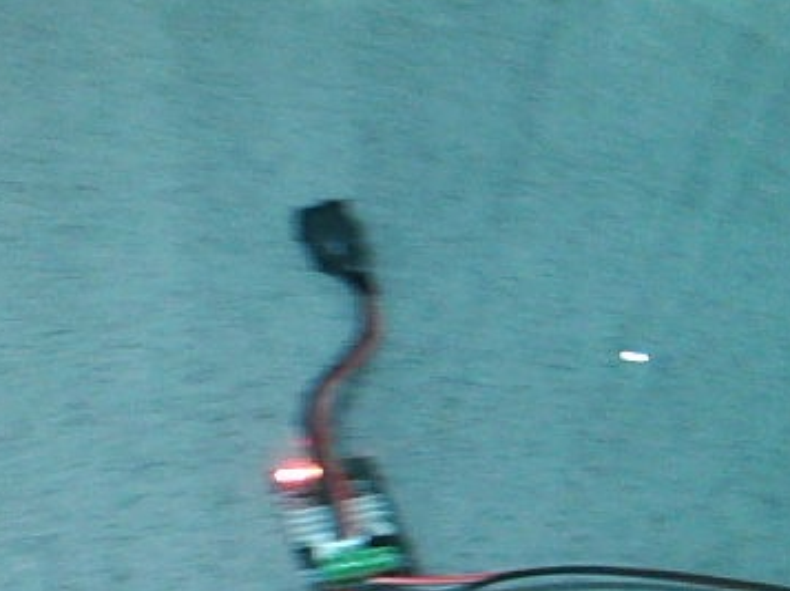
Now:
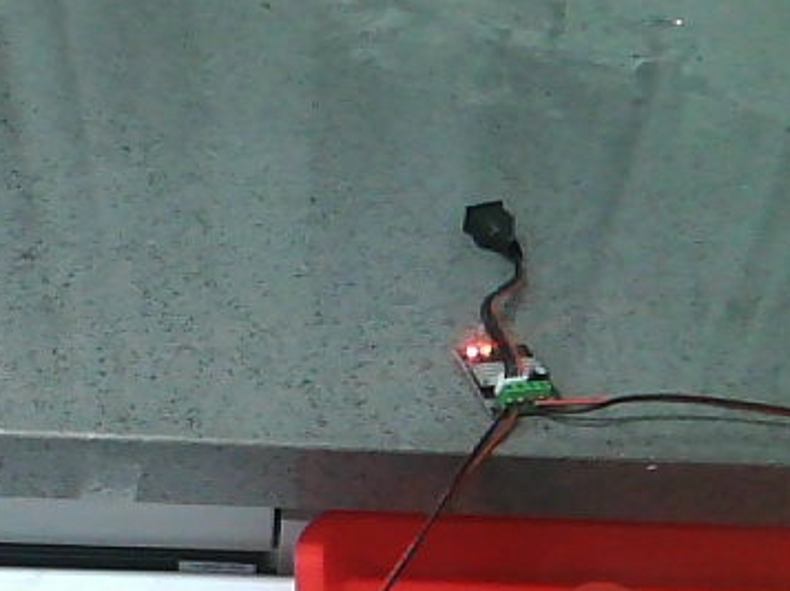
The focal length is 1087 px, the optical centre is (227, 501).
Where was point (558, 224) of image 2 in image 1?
[431, 223]
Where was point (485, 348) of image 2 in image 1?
[310, 474]
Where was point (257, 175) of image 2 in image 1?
[15, 145]
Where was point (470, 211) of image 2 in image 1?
[300, 215]
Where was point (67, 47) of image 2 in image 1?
out of view
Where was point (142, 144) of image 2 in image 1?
out of view
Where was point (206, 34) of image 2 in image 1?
out of view
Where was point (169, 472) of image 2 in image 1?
out of view
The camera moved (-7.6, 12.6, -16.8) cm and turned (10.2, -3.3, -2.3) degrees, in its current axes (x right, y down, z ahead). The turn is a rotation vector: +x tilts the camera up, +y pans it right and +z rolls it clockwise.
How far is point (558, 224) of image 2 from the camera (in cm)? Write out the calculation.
Match in image 1: (431, 223)
Lens distortion: small
Corrected for the turn = (431, 223) rotated by (-10.2, 3.3, 2.3) degrees = (497, 429)
Parallax in y = 429 - 224 = 205 px
Pixels from centre = 429 - 501 = -72 px
Depth = (focal length * move down - pixels from centre * move ahead) / parallax = (1087 * 12.6 - (-72) * (-16.8)) / 205 = (13696.2 - 1209.6) / 205 = 12486.6 / 205 = 60.9 cm
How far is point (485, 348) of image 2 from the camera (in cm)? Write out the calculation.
Match in image 1: (310, 474)
Lens distortion: small
Corrected for the turn = (310, 474) rotated by (-10.2, 3.3, 2.3) degrees = (372, 674)
Parallax in y = 674 - 348 = 326 px
Pixels from centre = 674 - 501 = 173 px
Depth = (focal length * move down - pixels from centre * move ahead) / parallax = (1087 * 12.6 - 173 * (-16.8)) / 326 = (13696.2 - (-2906.4)) / 326 = 16602.6 / 326 = 50.9 cm
